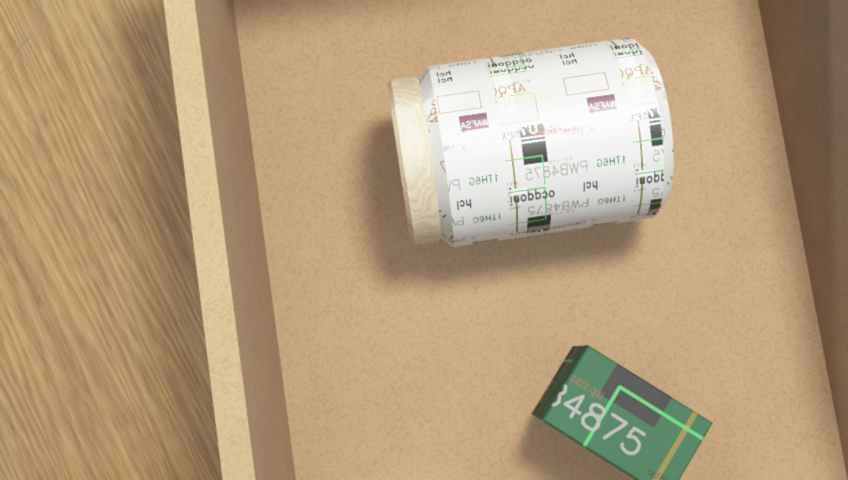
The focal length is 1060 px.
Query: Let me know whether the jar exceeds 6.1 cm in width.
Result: Yep
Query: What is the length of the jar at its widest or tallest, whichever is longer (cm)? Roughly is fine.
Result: 12
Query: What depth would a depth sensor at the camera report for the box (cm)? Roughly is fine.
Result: 48
